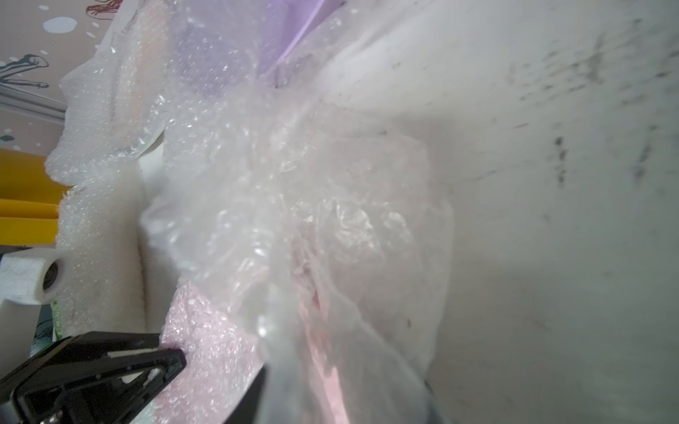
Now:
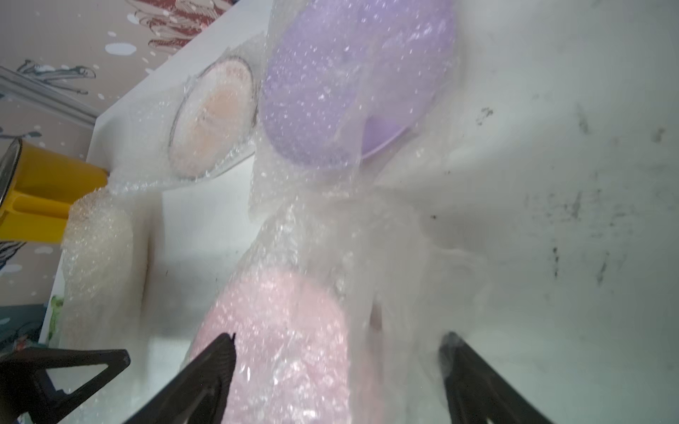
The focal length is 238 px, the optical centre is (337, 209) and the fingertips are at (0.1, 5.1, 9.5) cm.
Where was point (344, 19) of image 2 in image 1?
out of view
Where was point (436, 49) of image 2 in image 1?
out of view
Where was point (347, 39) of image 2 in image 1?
out of view
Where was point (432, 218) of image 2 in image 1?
[382, 134]
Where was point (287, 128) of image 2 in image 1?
[195, 55]
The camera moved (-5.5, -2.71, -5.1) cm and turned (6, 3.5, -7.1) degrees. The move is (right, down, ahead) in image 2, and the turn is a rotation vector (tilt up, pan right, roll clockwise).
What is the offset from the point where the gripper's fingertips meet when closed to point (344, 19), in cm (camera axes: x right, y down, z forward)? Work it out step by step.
Same point in image 1: out of view, so can't triangulate
Depth by eye ≈ 23.7 cm
Right of the camera ≈ 0.7 cm
Down from the camera ≈ -17.7 cm
From the fingertips = (right, down, depth) − fingertips = (0.7, -17.7, 23.7) − (0.1, 5.1, 9.5) = (0.6, -22.8, 14.2) cm
Is that point where the fingertips would close? no
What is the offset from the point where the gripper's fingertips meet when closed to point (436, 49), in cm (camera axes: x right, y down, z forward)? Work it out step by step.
Same point in image 1: out of view, so can't triangulate
Depth by eye ≈ 17.8 cm
Right of the camera ≈ 7.4 cm
Down from the camera ≈ -11.2 cm
From the fingertips = (right, down, depth) − fingertips = (7.4, -11.2, 17.8) − (0.1, 5.1, 9.5) = (7.3, -16.3, 8.3) cm
Is that point where the fingertips would close? no
